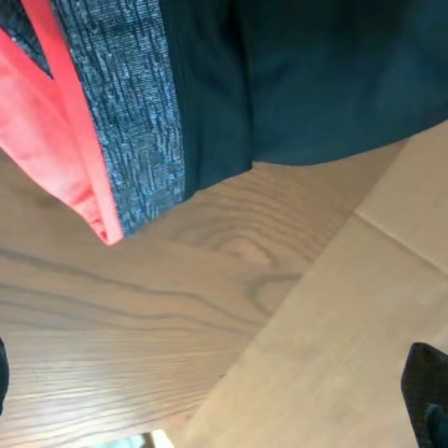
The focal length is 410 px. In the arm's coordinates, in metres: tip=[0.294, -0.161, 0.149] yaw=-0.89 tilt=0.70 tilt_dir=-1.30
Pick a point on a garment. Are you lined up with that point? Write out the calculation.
Garment: pixel (172, 91)
Going straight down, the gripper lands at: (19, 146)
Error right in the picture ≈ 0.057 m
Error up in the picture ≈ 0.024 m
Picture right, in the arm's axes = (cos(yaw), sin(yaw)) = (cos(-0.89), sin(-0.89)) = (0.629, -0.777)
Picture up, in the arm's axes = (-sin(yaw), cos(yaw)) = (0.777, 0.629)
Move = error right × picture right + error up × picture up = 0.057 × (0.629, -0.777) + 0.024 × (0.777, 0.629) = (0.055, -0.029) m
New position = tip + move = (0.294, -0.161) + (0.055, -0.029) = (0.349, -0.190) m
Length of the move = √(0.055² + (-0.029)²) = 0.062 m
Lined up (within 0.02 m)? 0.062 ≥ 0.02, so no
